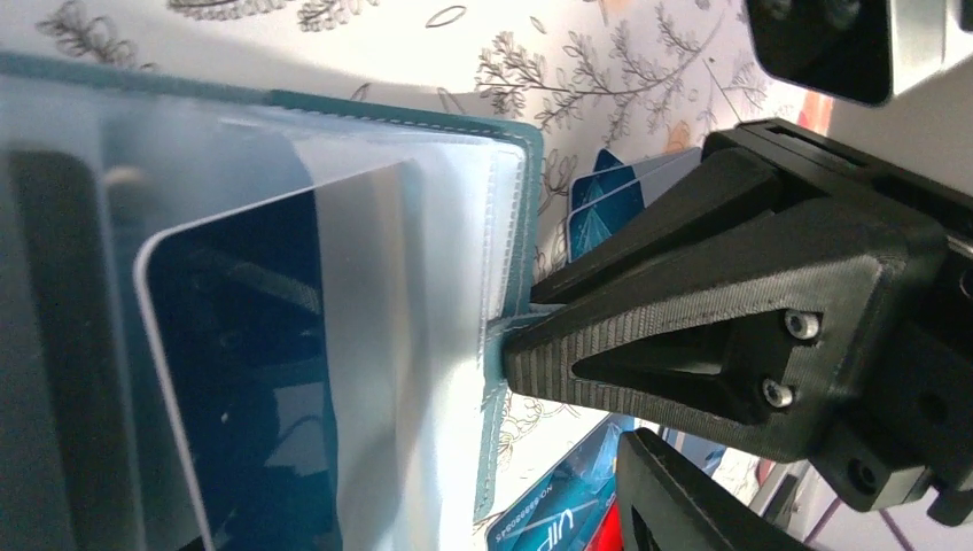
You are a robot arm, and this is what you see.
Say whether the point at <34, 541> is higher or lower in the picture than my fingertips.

lower

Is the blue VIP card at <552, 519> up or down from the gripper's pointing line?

down

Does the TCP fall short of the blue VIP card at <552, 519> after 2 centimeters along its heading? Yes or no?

yes

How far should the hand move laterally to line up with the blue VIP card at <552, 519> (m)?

right: 0.020 meters

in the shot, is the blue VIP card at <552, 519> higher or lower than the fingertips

lower

